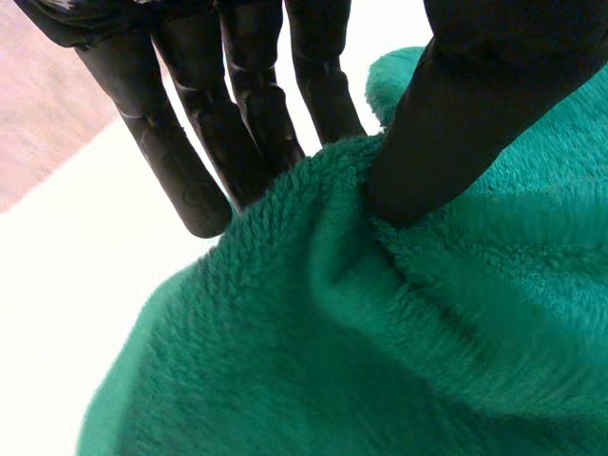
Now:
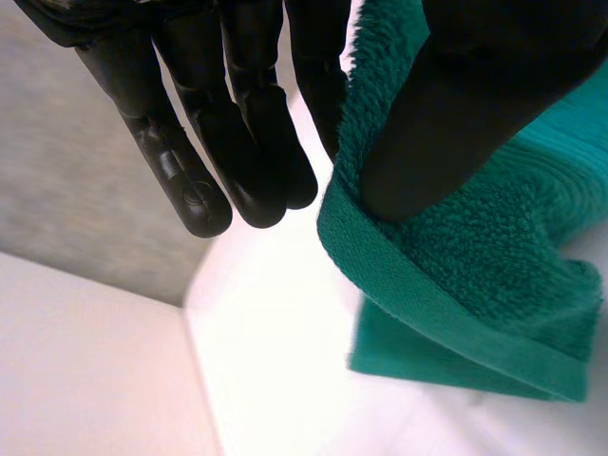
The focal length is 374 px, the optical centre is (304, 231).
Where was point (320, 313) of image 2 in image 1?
[52, 334]
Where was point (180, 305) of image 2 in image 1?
out of view
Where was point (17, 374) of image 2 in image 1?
out of view
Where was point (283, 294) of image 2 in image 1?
[30, 298]
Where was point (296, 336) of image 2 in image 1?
[12, 361]
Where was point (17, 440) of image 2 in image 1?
out of view
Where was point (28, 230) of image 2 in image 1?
out of view
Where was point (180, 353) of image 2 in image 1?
out of view
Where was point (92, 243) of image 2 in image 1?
out of view
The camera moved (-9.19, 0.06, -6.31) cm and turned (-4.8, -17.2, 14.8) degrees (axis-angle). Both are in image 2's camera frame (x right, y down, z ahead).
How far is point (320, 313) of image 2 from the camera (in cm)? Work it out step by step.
Match in image 1: (52, 334)
Lens distortion: small
Without the rotation = (52, 334) rotated by (4.8, 17.2, -14.8) degrees = (218, 329)
Disparity in x = 218 - 320 = -102 px
Pixels from centre = 218 - 304 = -86 px
Depth = (focal length * move right - pixels from centre * move ahead) / disparity = (374 * (-9.19) - (-86) * (-6.31)) / (-102) = (-3437.06 - 542.66) / (-102) = -3979.72 / (-102) = 39.0 cm
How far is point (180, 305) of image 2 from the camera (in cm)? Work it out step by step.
Match in image 1: out of view, so can't triangulate
Depth by eye ~ 74.9 cm
